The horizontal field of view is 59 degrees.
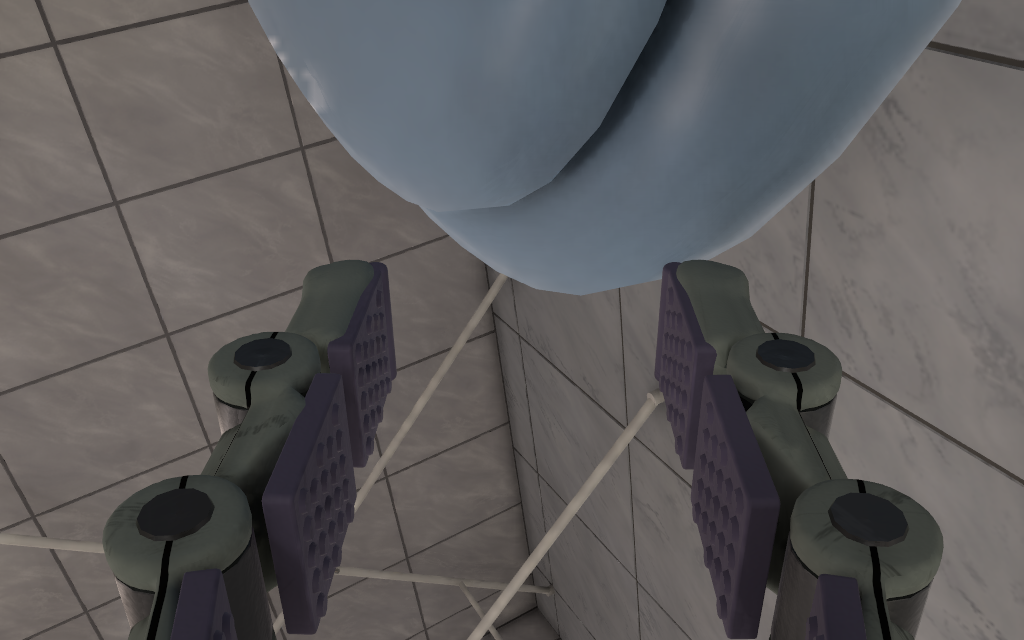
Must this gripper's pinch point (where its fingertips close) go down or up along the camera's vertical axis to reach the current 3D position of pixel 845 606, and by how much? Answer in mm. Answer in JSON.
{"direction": "down", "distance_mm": 18}

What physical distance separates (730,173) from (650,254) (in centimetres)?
3.5

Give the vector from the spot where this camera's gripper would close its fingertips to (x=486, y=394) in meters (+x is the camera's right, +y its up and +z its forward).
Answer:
(-0.047, -0.124, 1.456)

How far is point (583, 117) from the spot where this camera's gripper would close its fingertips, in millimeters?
46

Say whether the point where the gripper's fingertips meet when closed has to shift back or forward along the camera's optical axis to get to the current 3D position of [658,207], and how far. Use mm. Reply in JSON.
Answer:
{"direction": "forward", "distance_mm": 26}

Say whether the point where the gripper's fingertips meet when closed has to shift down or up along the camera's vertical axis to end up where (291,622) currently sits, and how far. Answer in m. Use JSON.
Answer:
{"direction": "down", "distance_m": 0.028}

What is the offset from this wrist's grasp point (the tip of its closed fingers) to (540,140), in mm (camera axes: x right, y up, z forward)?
(3, 40, 20)

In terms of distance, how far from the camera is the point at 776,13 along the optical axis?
0.122 metres

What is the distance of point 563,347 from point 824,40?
1197 millimetres

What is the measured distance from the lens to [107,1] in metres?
1.046

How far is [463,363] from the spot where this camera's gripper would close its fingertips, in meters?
1.404

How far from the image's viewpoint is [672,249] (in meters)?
0.174

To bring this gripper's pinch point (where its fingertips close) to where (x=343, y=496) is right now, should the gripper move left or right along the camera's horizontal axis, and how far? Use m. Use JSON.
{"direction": "left", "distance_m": 0.024}

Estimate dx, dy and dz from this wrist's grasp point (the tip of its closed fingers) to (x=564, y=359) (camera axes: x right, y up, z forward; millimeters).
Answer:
(76, -50, 1187)

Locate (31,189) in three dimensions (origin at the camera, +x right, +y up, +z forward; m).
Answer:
(-0.585, 0.159, 1.092)

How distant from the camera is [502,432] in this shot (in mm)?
1654

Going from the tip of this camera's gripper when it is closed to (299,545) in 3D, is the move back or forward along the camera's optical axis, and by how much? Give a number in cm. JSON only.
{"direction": "back", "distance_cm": 3.8}

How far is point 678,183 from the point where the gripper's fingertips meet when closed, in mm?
46

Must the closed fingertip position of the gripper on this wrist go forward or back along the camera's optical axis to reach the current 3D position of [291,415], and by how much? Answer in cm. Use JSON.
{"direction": "back", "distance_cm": 2.8}

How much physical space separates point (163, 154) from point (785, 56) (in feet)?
3.762
